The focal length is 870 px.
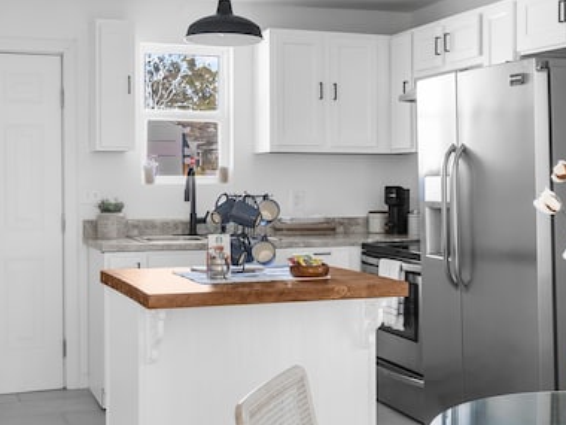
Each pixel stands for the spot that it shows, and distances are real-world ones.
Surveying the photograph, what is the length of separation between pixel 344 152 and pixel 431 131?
145 cm

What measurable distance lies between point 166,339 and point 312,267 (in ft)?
2.00

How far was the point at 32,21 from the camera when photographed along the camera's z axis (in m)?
5.39

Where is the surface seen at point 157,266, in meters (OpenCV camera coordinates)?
(-0.73, 0.31, 5.06)

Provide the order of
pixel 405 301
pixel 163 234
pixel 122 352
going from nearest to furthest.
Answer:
pixel 122 352 < pixel 405 301 < pixel 163 234

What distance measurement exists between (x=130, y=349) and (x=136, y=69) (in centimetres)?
275

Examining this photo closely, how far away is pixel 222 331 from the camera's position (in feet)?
10.5

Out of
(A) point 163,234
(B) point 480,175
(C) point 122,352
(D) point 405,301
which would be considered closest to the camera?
(C) point 122,352

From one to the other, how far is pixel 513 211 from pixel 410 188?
2342 mm

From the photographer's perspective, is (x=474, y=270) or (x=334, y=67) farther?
(x=334, y=67)

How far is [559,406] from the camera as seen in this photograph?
2.24m

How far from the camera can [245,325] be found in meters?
3.24

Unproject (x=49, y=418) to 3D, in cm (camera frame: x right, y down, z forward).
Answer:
(-130, 115, 484)

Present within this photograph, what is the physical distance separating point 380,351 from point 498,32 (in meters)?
1.94

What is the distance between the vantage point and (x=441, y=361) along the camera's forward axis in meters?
4.47

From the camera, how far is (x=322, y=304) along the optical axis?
3.36 meters

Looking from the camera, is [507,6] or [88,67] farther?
[88,67]

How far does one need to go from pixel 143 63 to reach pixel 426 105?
210 centimetres

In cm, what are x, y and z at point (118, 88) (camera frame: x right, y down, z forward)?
(-104, -78, 542)

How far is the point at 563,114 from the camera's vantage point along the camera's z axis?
12.3ft

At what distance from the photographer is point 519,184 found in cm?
386

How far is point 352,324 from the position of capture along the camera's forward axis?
3388 mm

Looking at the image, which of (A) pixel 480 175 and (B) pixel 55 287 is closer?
(A) pixel 480 175
